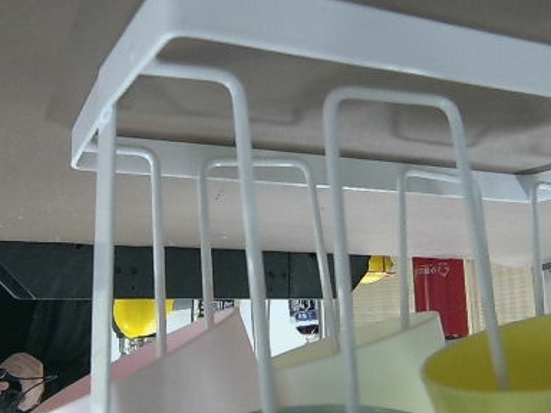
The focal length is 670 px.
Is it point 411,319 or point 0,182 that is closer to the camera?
point 411,319

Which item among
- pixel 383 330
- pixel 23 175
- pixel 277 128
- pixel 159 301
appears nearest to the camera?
pixel 159 301

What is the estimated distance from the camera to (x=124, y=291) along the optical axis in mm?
592

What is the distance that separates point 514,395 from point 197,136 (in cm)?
15.4

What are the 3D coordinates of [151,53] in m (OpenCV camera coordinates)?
(-0.026, -0.033, 0.141)

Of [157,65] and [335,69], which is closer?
[157,65]

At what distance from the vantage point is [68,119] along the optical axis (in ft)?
0.759

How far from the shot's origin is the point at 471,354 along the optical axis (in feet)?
0.647

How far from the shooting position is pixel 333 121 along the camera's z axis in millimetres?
170

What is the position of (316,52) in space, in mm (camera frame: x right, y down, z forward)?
(9, -33, 142)

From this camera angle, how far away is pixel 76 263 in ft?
1.882

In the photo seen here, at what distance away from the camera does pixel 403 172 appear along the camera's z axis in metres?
0.277

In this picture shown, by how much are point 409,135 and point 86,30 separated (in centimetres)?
14.4

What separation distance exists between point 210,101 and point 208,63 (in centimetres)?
3.5

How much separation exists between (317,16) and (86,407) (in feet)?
0.418

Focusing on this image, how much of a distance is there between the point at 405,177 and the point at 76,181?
16.2 cm

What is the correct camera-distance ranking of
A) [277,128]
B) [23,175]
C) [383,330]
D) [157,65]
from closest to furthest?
[157,65]
[277,128]
[383,330]
[23,175]

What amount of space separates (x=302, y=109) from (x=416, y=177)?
9.8 centimetres

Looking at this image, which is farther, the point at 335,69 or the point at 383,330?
the point at 383,330

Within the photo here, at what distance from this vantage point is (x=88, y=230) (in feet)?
1.615

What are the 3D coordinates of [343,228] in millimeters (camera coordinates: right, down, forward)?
(17, 6, 170)

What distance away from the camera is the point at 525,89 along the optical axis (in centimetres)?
16.8

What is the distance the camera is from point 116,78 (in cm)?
16.5
